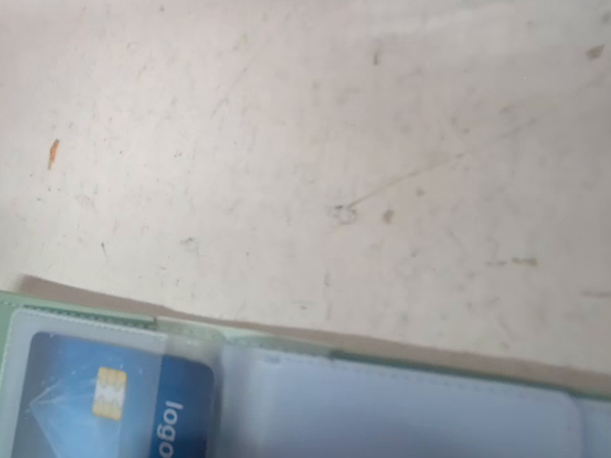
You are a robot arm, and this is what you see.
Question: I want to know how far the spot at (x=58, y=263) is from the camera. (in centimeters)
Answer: 12.1 cm.

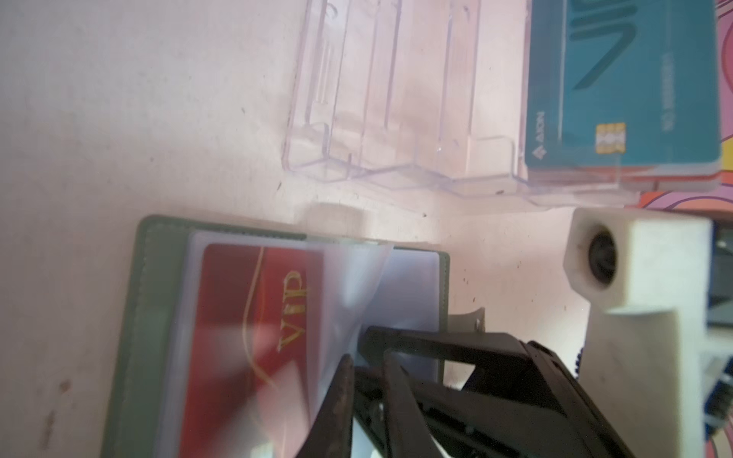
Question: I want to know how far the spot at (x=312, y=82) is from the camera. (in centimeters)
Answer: 12.3 cm.

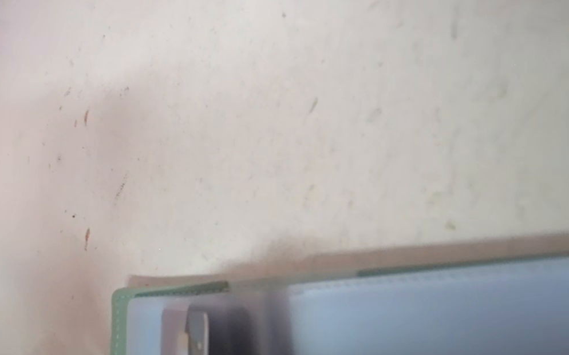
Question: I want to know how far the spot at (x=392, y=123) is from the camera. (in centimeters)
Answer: 10.0 cm.

